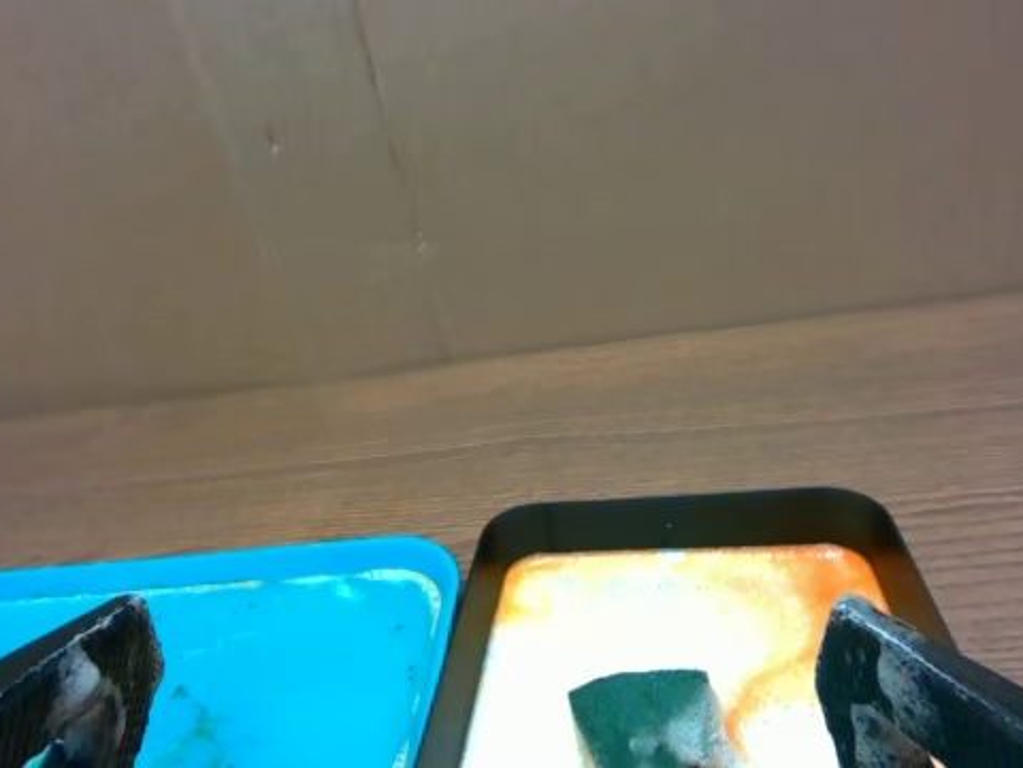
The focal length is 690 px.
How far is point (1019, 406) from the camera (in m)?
0.42
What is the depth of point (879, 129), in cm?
51.2
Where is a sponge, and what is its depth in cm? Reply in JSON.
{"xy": [648, 715], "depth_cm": 24.6}
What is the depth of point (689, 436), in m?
0.46
